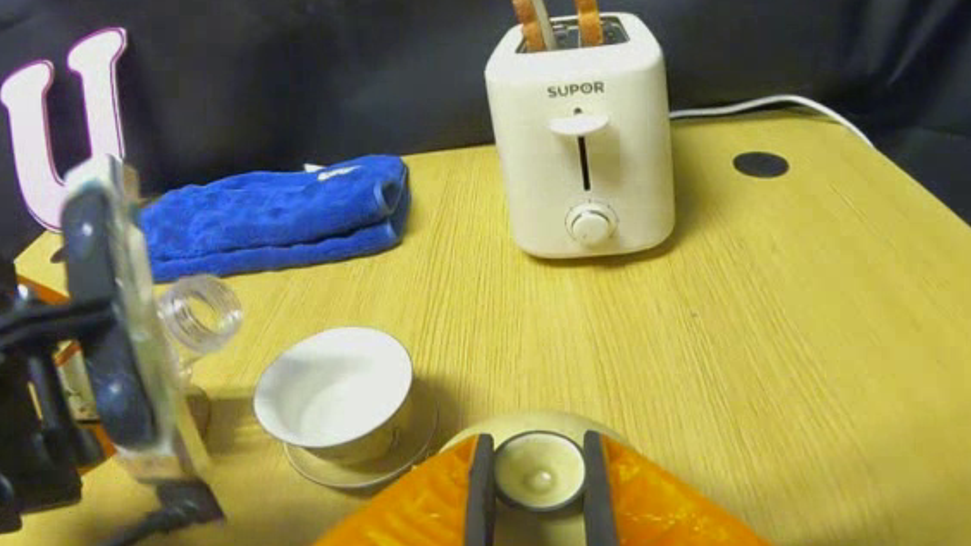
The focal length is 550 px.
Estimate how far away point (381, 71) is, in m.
0.602
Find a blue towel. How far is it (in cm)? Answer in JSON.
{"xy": [257, 223], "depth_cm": 49.3}
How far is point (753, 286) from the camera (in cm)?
35.5
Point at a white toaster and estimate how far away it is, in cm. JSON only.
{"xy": [579, 97], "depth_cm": 34.3}
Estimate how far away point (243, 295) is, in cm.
43.7
